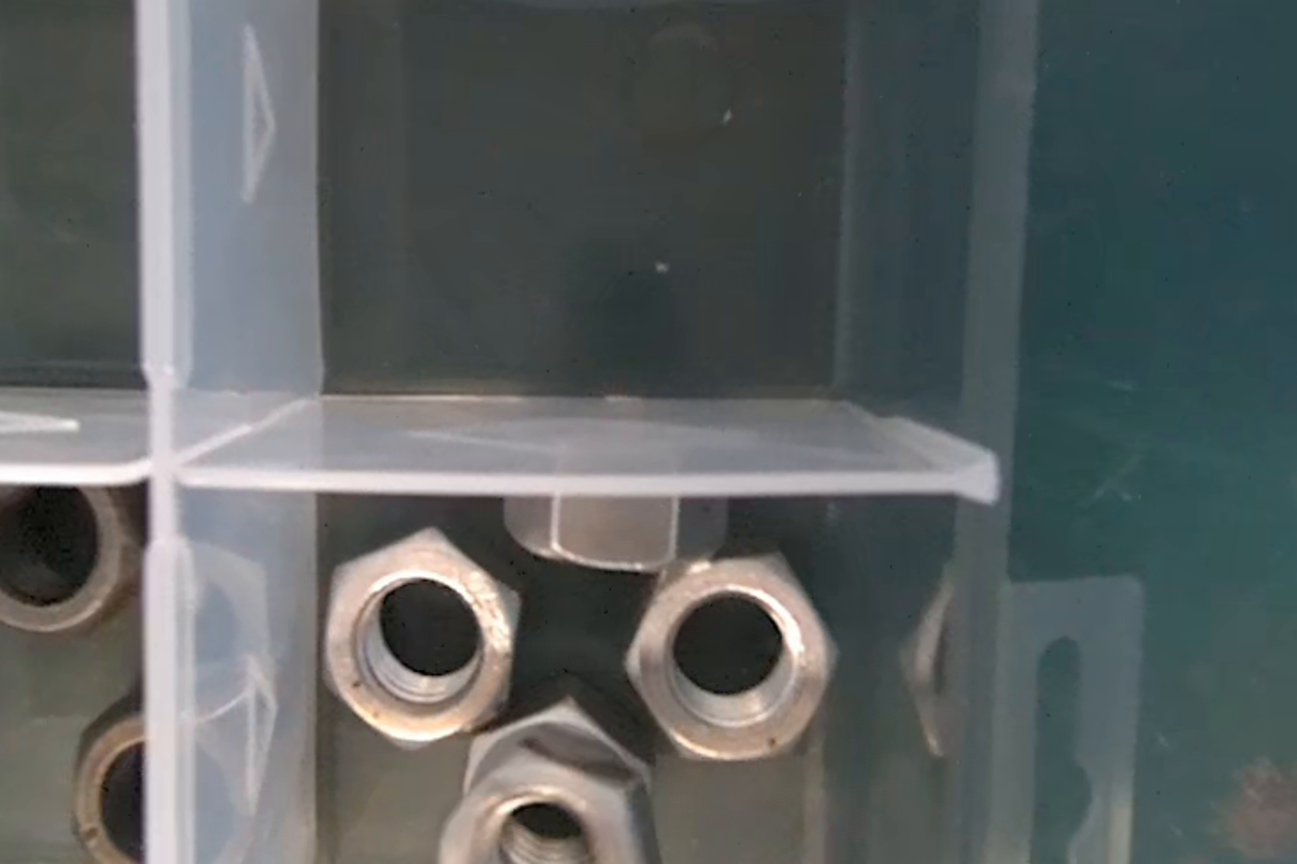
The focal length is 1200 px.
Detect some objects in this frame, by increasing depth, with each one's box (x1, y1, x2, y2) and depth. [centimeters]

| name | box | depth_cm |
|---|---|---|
| silver hex nut | [505, 496, 727, 571] | 13.7 |
| silver hex nut | [627, 553, 837, 761] | 15.5 |
| silver hex nut | [322, 526, 519, 743] | 15.8 |

